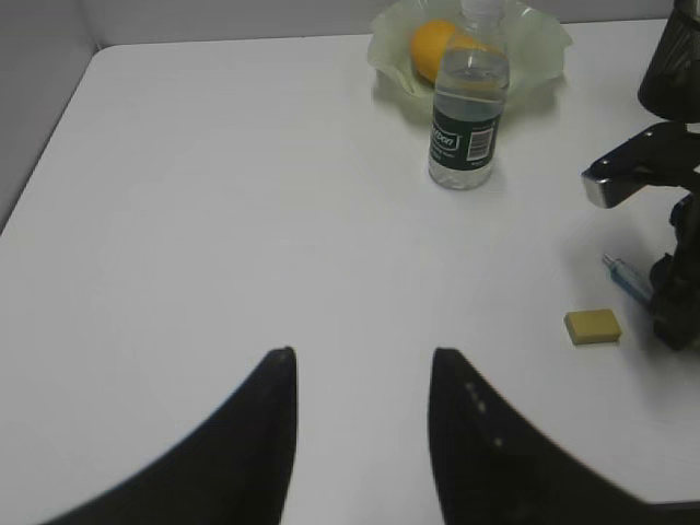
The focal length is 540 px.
The distance separating the bottle near (x=469, y=104) and the plate near (x=547, y=45) is roughly 21.4 centimeters.
Relative to the camera, the spot at pixel (x=307, y=388) sits at a depth of 37.1 centimeters.
The bottle near (x=469, y=104) has a depth from the camera of 43.0 centimeters.
The z-distance from the camera to the plate near (x=547, y=45) is 57.9 centimeters.
